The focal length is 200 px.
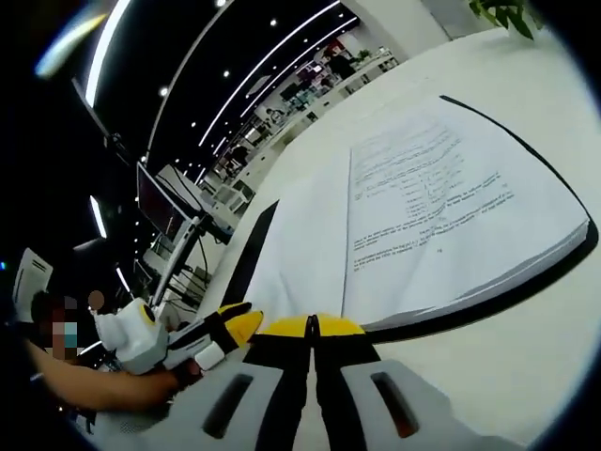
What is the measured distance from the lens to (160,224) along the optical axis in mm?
596

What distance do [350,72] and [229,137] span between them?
4017 mm

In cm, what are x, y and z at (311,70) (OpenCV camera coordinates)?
(6.8, -391.6, 371.8)

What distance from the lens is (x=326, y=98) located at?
2016mm

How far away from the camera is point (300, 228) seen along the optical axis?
0.273 meters

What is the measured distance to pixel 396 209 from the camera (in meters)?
0.153

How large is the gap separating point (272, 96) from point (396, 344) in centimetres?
684.6

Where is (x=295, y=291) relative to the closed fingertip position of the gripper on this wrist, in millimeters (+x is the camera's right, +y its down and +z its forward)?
(-17, -1, 65)

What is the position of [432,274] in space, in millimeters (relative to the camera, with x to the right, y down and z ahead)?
(72, 26, 97)

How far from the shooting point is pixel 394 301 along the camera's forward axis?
4.20 inches

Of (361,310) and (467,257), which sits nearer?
(467,257)

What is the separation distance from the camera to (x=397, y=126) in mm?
244

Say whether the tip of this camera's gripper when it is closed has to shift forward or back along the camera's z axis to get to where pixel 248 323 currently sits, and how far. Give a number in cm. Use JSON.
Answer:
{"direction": "forward", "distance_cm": 7.0}

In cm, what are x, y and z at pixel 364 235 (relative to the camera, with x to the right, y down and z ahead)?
(4.8, 0.4, 16.5)

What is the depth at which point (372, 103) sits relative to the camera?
1.484ft

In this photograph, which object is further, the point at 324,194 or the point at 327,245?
the point at 324,194

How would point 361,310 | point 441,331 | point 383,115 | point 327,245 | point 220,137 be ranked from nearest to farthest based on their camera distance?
point 441,331, point 361,310, point 327,245, point 383,115, point 220,137

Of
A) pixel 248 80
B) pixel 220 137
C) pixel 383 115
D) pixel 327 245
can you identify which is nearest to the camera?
pixel 327 245

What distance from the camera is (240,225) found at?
62.4 centimetres

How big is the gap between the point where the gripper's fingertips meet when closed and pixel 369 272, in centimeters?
5.2

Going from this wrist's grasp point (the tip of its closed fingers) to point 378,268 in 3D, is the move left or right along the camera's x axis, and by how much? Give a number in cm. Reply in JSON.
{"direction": "right", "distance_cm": 4.6}

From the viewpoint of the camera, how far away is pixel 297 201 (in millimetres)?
355

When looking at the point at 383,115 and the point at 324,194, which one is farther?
the point at 383,115

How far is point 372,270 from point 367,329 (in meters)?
0.043

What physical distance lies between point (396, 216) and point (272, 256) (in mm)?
192

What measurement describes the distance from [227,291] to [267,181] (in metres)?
0.514

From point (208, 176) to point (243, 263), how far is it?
608.3cm
